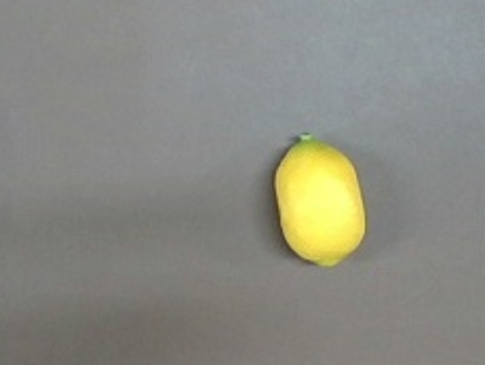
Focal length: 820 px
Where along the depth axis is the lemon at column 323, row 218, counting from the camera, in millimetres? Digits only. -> 551
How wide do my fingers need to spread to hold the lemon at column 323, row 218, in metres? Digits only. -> 0.056
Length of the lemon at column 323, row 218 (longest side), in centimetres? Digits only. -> 9.2
